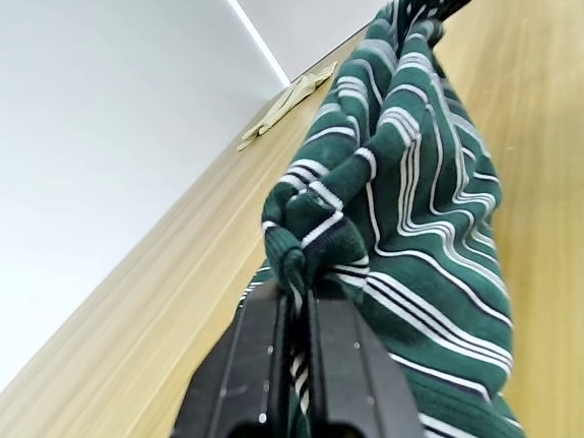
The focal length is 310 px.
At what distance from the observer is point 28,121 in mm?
612

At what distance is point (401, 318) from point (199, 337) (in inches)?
9.34

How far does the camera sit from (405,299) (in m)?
0.100

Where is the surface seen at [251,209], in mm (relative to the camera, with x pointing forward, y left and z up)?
(454, 60, 13)

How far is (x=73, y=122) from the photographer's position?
0.672 m

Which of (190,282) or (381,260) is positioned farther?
(190,282)

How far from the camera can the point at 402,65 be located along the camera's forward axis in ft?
0.409

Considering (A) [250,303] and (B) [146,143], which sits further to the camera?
(B) [146,143]

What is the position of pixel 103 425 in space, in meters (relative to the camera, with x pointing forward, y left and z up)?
(0.271, 0.176, -0.192)

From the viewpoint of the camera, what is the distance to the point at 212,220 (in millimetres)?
532

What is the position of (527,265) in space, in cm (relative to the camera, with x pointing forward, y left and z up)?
(15.1, -11.7, -2.3)

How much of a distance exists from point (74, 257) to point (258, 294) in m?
0.705

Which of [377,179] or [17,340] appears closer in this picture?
[377,179]

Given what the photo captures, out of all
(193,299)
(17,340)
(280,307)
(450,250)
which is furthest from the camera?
(17,340)

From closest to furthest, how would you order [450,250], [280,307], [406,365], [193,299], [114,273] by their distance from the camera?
[280,307] < [406,365] < [450,250] < [193,299] < [114,273]

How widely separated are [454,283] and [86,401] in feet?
1.293

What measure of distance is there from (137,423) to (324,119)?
0.286 metres

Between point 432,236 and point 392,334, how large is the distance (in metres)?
0.045

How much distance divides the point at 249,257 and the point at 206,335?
96 millimetres

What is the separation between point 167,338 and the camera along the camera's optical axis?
0.320m

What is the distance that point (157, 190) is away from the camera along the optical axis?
2.569ft

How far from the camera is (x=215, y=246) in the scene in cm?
43.4

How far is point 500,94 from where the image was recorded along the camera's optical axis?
0.279m
